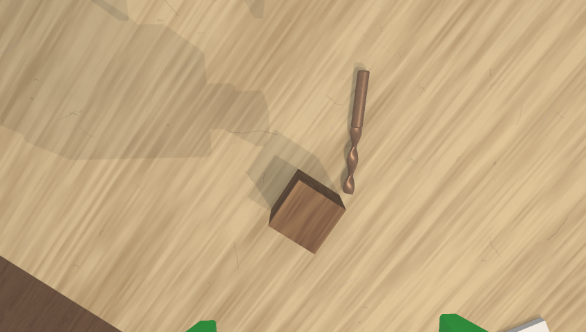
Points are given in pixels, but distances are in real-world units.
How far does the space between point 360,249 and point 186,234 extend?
122 millimetres

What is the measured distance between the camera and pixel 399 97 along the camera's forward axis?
0.25 metres

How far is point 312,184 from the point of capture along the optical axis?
0.24 meters

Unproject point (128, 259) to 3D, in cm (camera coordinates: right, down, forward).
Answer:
(-11.5, 6.5, 27.1)

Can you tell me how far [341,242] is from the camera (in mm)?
269

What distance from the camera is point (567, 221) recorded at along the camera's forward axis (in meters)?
0.27

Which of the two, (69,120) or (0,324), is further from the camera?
(0,324)

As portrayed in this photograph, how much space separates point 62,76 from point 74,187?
0.239 ft

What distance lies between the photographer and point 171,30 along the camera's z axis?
0.793ft

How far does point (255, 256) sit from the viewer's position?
0.27 m

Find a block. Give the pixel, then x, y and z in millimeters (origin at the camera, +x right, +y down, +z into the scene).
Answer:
(306, 211), at (8, 27, 229)

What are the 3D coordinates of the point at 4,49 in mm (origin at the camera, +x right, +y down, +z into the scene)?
(-182, -74, 244)

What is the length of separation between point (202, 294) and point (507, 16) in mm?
273

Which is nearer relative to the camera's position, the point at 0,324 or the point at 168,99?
the point at 168,99

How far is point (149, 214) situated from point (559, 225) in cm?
28.2

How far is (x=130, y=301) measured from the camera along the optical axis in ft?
0.91

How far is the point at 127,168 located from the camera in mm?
259

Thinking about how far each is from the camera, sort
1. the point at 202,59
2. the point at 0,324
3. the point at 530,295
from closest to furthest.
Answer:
1. the point at 202,59
2. the point at 530,295
3. the point at 0,324
